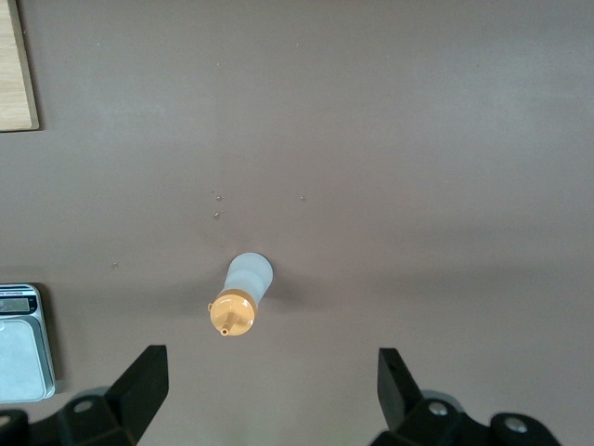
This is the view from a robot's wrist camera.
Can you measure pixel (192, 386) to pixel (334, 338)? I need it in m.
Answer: 0.263 m
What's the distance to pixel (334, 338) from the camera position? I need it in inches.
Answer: 23.7 in
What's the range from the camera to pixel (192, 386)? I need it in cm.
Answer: 62.3 cm
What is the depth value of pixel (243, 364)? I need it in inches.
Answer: 24.2 in
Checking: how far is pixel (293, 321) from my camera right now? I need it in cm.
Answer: 59.8 cm
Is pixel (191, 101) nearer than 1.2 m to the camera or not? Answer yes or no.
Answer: yes
